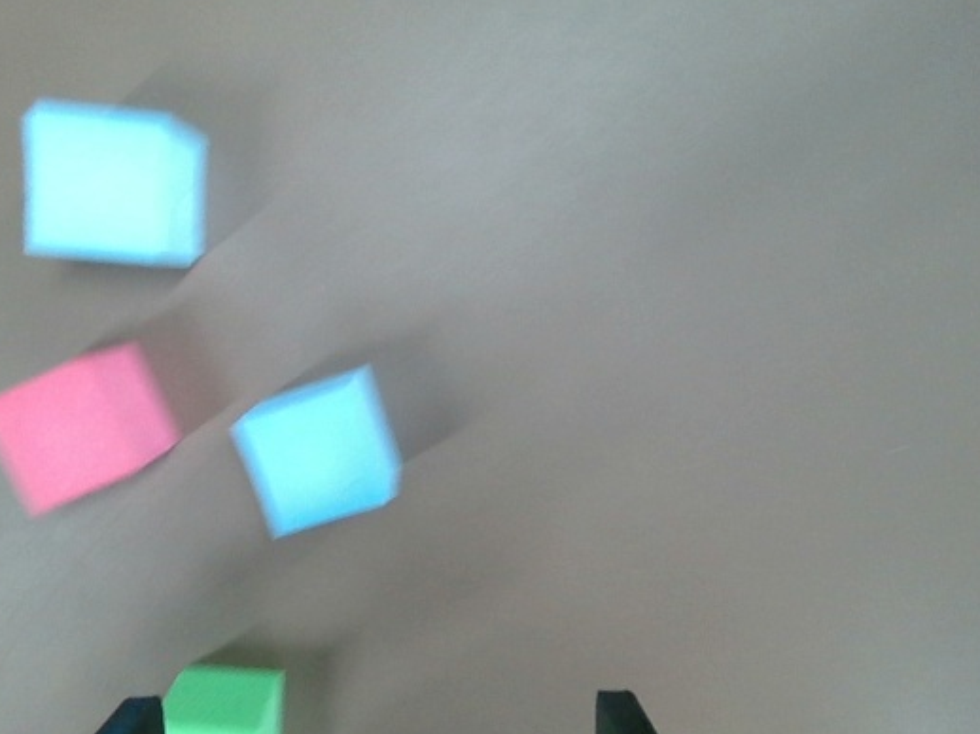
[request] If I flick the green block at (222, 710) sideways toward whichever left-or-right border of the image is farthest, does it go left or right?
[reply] right
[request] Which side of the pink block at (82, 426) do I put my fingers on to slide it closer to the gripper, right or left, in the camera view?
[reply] left
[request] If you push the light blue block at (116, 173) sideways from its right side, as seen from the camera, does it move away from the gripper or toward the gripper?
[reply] away from the gripper
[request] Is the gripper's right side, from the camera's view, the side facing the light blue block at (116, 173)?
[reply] no
